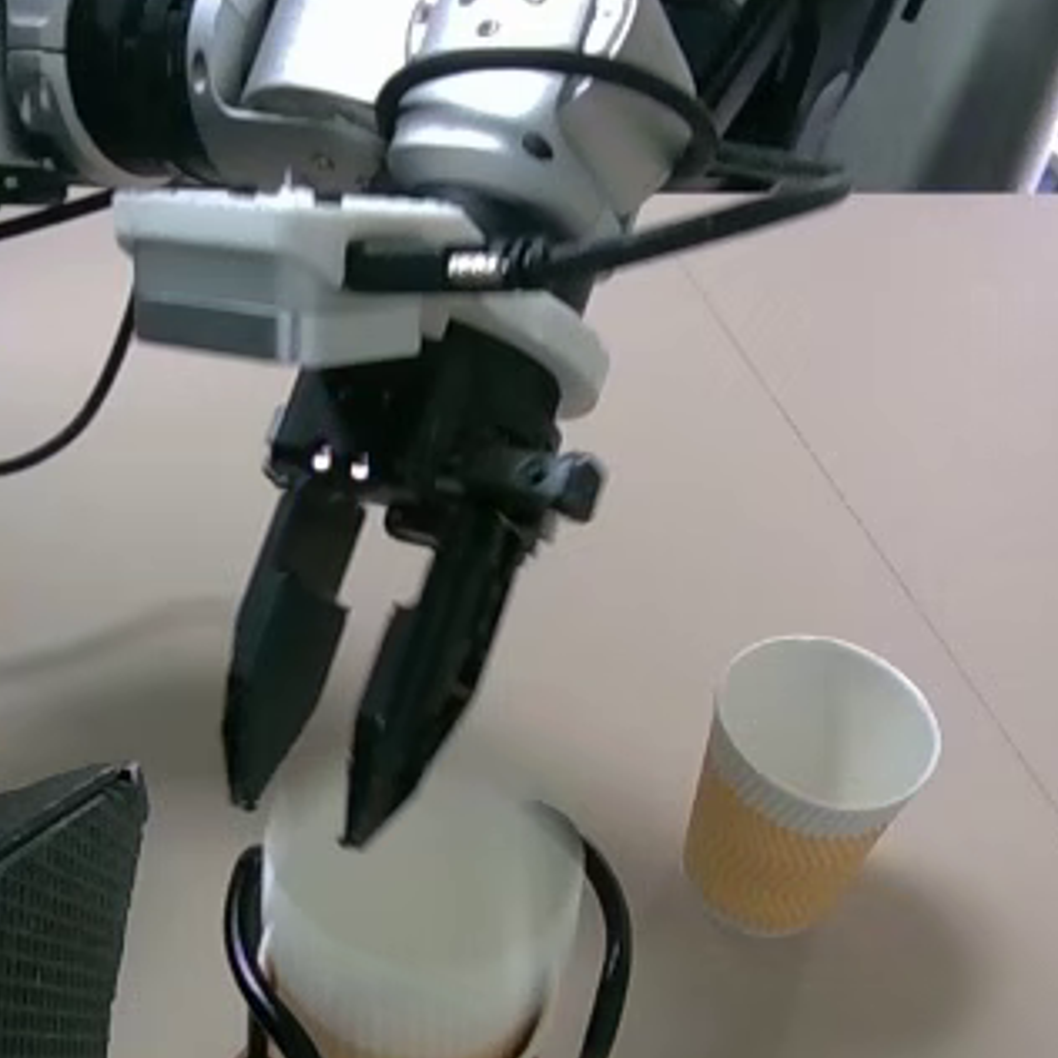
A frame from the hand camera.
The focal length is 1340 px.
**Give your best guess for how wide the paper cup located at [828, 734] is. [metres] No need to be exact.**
0.06

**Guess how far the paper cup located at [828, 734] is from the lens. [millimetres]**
432

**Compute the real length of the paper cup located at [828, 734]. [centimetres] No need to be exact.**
10

